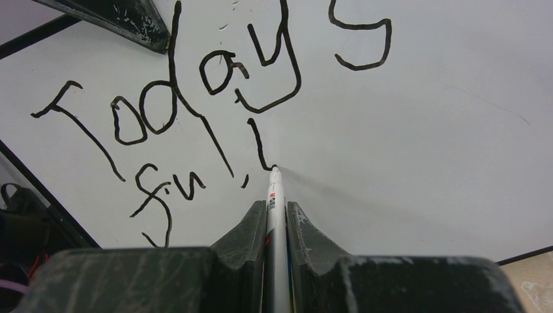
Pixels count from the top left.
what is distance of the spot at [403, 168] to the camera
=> 18.9 centimetres
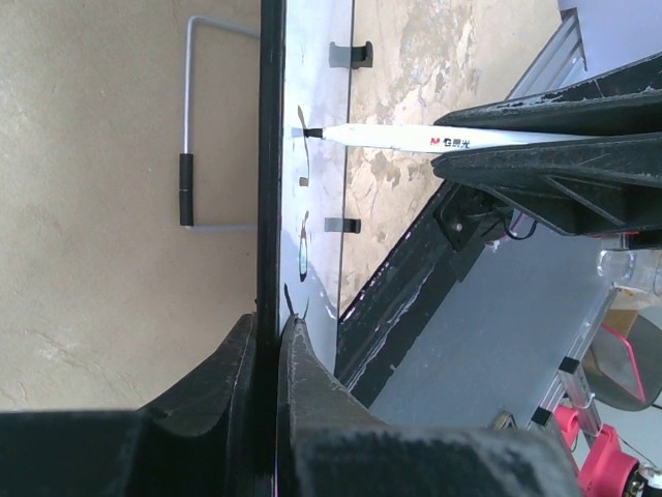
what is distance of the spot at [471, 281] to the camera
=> 60.7 centimetres
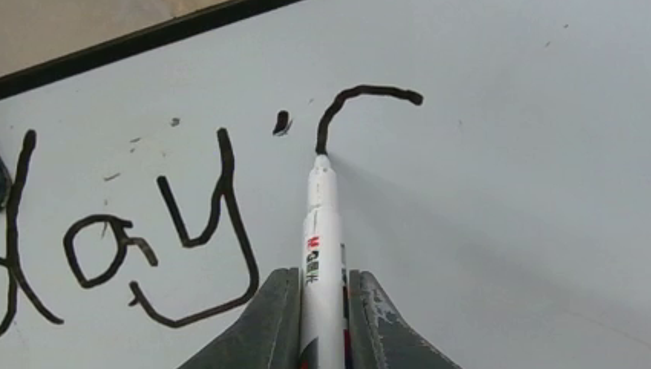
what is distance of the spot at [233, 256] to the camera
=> 19.7 centimetres
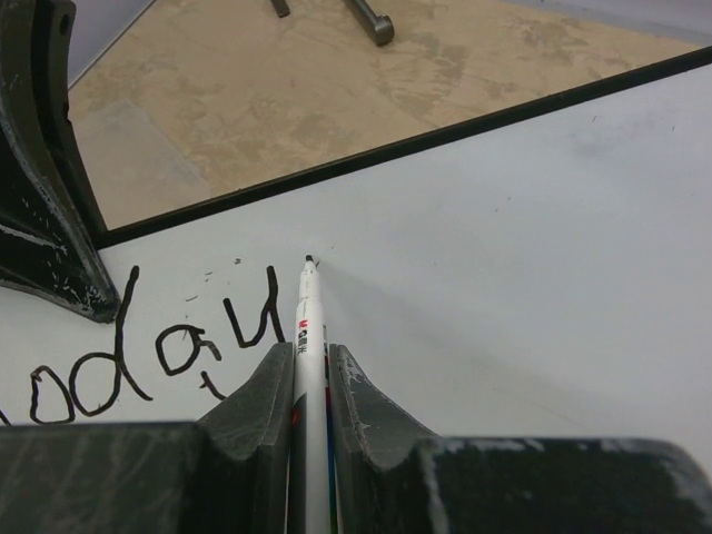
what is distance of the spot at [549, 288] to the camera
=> 20.0 centimetres
